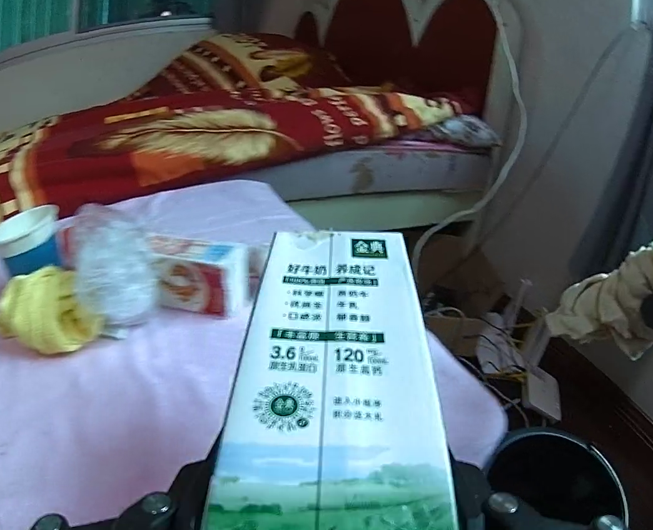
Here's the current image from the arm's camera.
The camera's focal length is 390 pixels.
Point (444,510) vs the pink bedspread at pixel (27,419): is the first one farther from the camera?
no
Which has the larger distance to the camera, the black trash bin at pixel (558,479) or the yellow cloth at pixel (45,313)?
the black trash bin
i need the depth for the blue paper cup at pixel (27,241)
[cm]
~25.0 cm
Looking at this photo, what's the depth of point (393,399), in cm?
~8.8 cm
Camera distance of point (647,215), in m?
~0.525 m
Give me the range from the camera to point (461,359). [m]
~0.895 m
